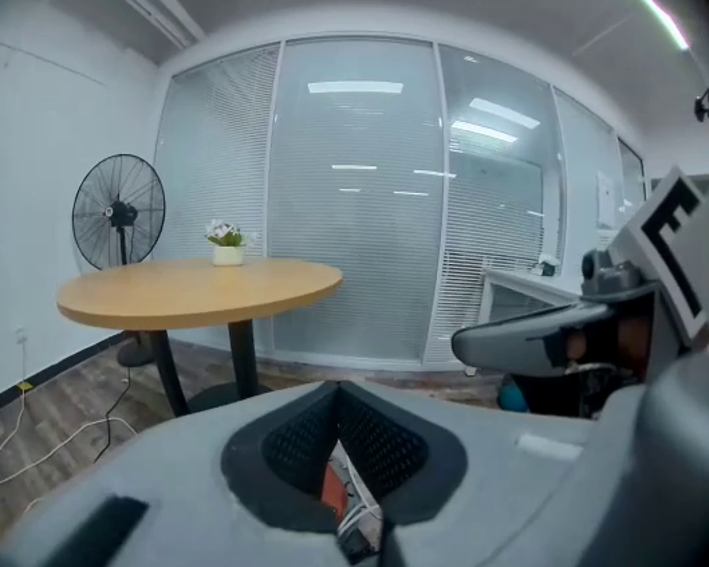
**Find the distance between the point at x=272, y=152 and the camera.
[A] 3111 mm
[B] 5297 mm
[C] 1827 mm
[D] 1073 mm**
D

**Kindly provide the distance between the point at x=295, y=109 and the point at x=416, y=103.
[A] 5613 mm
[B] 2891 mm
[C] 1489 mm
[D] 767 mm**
D

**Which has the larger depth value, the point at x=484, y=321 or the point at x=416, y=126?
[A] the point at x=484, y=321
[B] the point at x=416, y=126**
A

